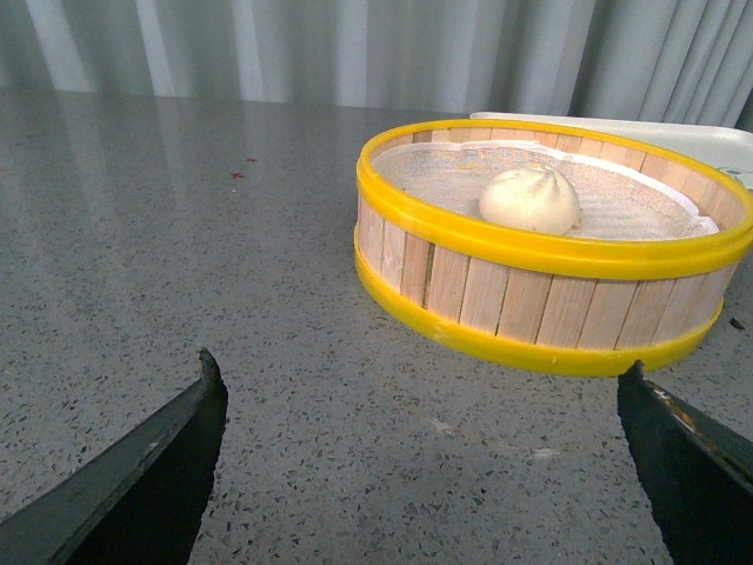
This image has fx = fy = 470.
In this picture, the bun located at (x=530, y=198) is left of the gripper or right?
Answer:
right
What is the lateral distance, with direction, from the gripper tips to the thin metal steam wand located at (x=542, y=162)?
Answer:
I can't find the thin metal steam wand in this picture.
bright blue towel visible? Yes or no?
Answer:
no
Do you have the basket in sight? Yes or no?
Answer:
yes
